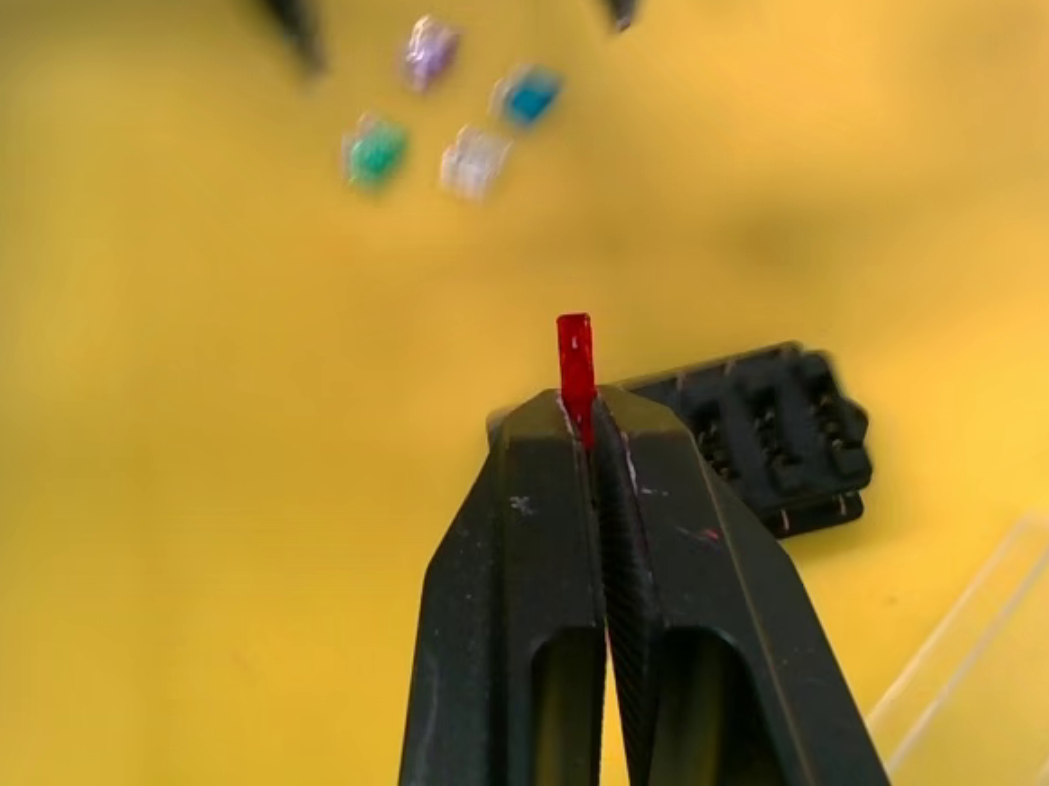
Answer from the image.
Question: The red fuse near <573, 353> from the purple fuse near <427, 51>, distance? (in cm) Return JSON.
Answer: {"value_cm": 19.0}

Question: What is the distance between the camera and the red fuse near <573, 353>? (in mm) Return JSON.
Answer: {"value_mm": 94}

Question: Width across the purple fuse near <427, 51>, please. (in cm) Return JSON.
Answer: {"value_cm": 1.7}

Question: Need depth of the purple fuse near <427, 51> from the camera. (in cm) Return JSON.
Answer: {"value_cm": 24.8}

